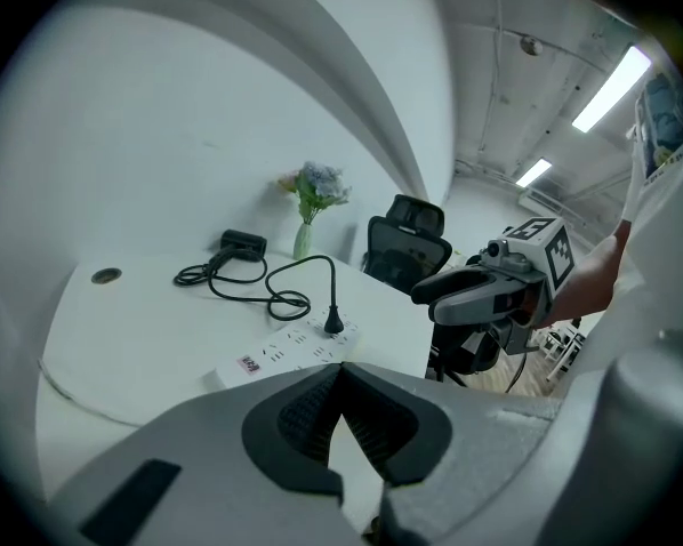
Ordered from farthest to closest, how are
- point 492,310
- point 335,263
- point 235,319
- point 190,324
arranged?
point 335,263 → point 235,319 → point 190,324 → point 492,310

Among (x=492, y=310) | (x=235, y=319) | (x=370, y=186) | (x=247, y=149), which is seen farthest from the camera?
(x=370, y=186)

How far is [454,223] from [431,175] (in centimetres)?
327.8

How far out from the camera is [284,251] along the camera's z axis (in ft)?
2.10

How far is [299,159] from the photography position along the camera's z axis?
576 mm

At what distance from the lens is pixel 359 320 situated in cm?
36.7

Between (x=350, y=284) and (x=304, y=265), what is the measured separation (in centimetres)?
16.9

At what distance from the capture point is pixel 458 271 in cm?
20.0

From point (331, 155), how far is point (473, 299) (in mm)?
804

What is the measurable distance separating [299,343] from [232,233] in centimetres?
38.8

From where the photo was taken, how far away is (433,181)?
1.94 meters

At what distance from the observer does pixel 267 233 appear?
1.984 feet

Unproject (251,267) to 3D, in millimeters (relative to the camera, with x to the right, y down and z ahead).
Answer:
(-243, -14, 438)

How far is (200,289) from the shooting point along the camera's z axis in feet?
0.93

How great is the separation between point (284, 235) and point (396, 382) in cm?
68.7

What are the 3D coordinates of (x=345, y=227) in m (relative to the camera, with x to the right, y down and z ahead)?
(0.024, -0.279, 1.045)

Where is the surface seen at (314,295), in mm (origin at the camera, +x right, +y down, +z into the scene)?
(-65, 54, 414)

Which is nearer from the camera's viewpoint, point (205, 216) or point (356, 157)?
point (205, 216)

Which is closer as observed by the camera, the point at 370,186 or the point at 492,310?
the point at 492,310

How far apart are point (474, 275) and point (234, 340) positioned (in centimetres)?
34.1

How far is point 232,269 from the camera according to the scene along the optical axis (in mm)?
397

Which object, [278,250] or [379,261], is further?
[379,261]

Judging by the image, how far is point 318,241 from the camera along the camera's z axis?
879 millimetres
